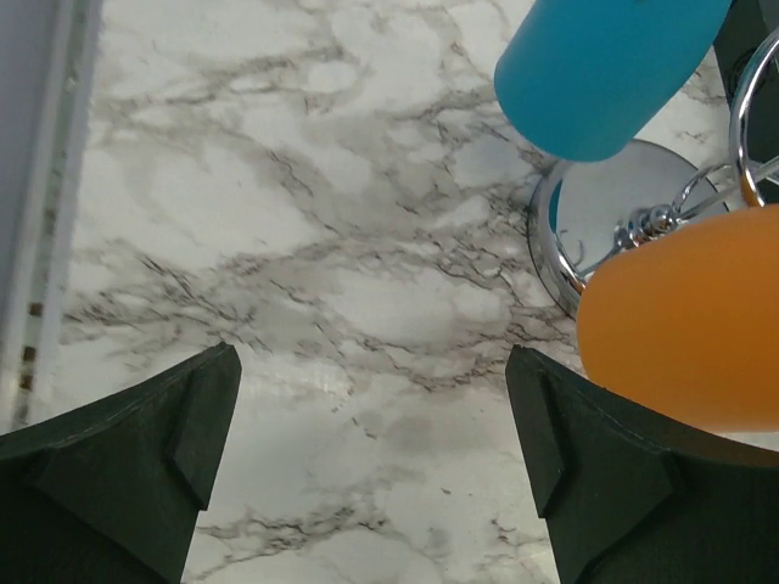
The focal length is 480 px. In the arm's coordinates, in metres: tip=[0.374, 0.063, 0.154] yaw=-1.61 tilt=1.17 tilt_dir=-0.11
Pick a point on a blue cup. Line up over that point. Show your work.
Blue cup: pixel (588, 67)
Where the gripper would land: (344, 398)
Gap right in the picture: about 0.083 m
Gap up in the picture: about 0.115 m
Picture right, in the arm's axes = (cos(yaw), sin(yaw)) = (cos(-1.61), sin(-1.61)) = (-0.039, -0.999)
Picture up, in the arm's axes = (-sin(yaw), cos(yaw)) = (0.999, -0.039)
Move = gap right * picture right + gap up * picture up = 0.083 * (-0.039, -0.999) + 0.115 * (0.999, -0.039) = (0.112, -0.087) m
Goal = tip + move = (0.374, 0.063) + (0.112, -0.087) = (0.486, -0.024) m
Length of the move = sqrt(0.112^2 + (-0.087)^2) = 0.142 m
Lined up before moving (within 0.02 m)? 0.142 >= 0.02, so no
